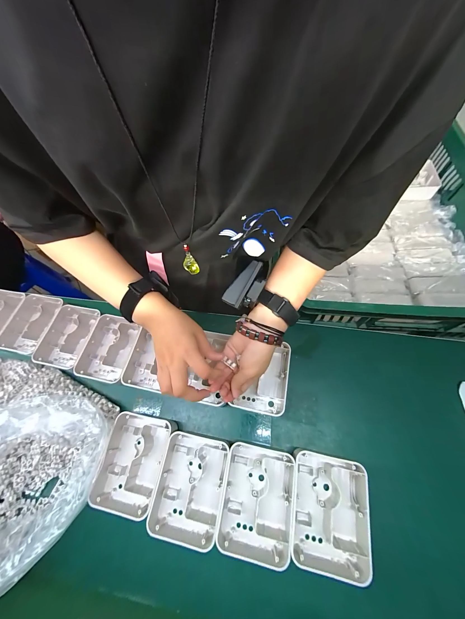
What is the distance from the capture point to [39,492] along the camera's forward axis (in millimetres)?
357

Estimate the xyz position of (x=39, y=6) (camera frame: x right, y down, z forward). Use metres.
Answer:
(-0.098, -0.155, 0.113)

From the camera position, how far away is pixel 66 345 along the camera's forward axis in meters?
0.442

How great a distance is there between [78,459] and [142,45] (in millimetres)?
497

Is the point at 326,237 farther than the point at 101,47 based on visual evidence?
Yes

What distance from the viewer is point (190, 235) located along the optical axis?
23.6 centimetres

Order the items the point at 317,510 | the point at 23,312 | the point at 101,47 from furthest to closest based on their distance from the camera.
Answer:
the point at 23,312 > the point at 317,510 > the point at 101,47

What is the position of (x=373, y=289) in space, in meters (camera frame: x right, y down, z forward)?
(0.349, -0.049, 0.547)

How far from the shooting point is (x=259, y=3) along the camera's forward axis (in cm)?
10.8

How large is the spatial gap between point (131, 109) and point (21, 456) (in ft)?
1.711

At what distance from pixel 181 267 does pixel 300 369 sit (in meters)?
0.291

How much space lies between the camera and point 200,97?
142mm

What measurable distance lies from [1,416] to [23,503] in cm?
14.2

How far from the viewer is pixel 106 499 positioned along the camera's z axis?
34.5 centimetres

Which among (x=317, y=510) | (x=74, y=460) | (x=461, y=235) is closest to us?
(x=317, y=510)

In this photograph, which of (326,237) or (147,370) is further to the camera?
(147,370)

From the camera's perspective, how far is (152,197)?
20.0 cm

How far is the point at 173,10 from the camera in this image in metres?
0.115

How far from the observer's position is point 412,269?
0.548 meters

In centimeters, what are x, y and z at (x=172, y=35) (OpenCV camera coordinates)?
(-3.3, -15.1, 12.2)

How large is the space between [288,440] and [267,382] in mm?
98

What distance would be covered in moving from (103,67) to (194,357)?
0.253m

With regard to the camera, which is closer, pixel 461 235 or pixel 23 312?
pixel 23 312
